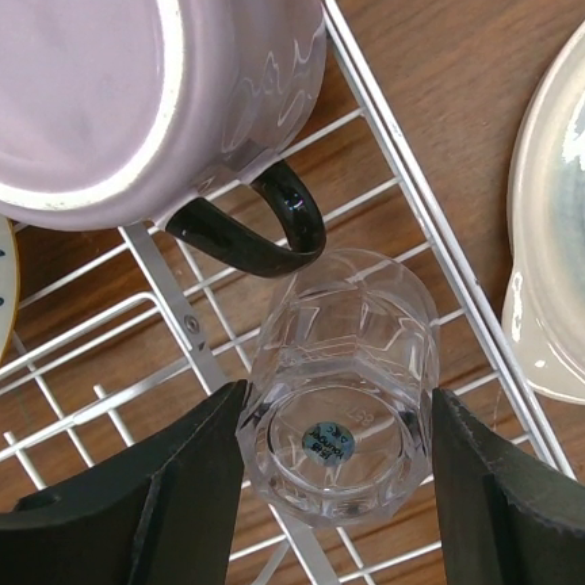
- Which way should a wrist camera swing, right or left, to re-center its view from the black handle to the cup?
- right
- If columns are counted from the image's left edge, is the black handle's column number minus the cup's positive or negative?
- negative
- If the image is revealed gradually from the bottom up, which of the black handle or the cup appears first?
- the cup
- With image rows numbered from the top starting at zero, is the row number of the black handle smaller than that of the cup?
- yes
